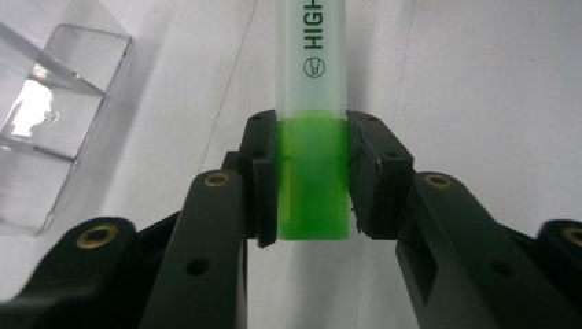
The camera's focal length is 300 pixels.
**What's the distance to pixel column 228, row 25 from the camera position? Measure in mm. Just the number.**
179

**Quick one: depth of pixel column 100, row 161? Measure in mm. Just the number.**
165

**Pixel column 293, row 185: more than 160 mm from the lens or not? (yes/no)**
no

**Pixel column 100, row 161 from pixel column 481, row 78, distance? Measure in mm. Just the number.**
209

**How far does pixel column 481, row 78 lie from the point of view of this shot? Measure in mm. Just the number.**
153

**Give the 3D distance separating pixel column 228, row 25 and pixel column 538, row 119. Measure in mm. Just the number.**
174

